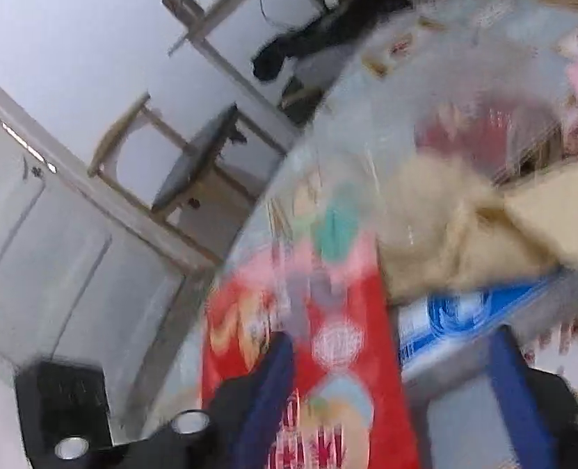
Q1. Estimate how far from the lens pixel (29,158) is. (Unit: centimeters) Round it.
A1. 171 cm

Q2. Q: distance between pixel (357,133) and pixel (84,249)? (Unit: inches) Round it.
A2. 67 in

